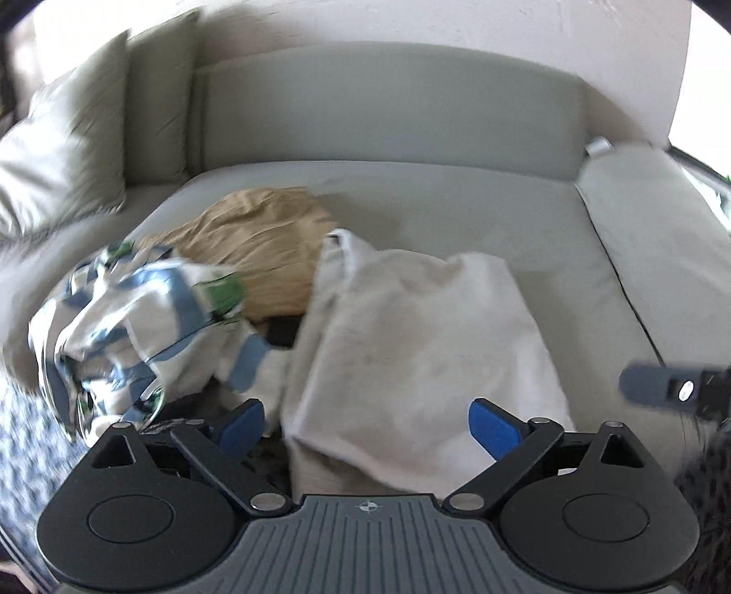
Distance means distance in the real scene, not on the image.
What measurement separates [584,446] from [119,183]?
2.789 feet

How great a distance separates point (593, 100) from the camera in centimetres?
55.5

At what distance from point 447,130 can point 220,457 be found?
2.255ft

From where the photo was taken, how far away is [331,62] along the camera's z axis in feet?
1.858

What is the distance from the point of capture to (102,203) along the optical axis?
0.539 metres

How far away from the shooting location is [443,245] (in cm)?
41.9

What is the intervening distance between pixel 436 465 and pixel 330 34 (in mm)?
863

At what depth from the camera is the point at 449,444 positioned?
222mm

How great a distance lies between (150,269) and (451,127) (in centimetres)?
59.4

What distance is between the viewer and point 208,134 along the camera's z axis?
26.48 inches

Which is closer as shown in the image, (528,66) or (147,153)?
(528,66)

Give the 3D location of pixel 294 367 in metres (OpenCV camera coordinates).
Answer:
(-0.057, 0.038, 0.248)

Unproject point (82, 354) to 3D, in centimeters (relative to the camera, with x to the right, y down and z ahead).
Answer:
(-23.5, 3.1, 19.9)

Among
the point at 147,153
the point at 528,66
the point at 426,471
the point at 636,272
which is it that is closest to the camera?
the point at 426,471

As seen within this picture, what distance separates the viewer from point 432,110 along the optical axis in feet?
1.900

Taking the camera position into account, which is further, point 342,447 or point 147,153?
point 147,153

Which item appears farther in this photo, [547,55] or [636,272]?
[547,55]

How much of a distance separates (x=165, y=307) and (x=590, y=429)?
13.73 inches

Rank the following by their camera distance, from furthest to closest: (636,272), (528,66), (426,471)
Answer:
(528,66) → (636,272) → (426,471)

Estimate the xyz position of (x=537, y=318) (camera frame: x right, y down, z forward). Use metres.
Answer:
(0.173, 0.002, 0.319)

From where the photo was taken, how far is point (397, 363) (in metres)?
0.264

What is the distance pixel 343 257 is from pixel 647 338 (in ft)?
1.208

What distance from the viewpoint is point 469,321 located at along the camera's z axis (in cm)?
30.3
